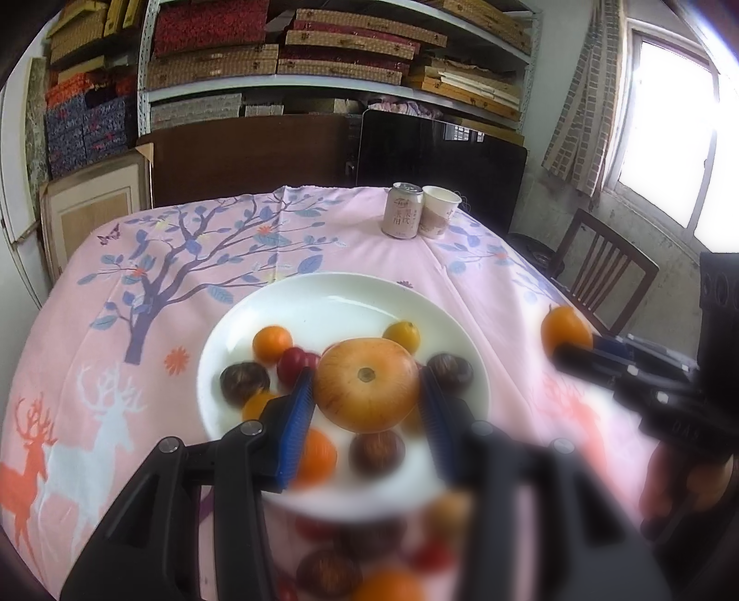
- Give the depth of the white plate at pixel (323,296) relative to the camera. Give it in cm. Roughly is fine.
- 32 centimeters
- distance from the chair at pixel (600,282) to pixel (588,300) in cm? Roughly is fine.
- 8 centimeters
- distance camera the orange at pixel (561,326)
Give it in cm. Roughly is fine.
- 14 centimeters
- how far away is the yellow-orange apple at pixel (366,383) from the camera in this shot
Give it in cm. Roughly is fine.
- 10 centimeters
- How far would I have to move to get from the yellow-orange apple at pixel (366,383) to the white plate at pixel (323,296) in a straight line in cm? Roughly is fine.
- 22 centimeters
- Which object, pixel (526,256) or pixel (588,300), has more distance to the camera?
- Pixel (526,256)
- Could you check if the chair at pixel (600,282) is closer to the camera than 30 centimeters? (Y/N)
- N
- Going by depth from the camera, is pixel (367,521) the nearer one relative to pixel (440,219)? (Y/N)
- Y
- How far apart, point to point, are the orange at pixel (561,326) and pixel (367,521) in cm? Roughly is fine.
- 17 centimeters
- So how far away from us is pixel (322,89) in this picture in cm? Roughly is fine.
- 98 centimeters
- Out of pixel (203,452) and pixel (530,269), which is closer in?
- Pixel (203,452)
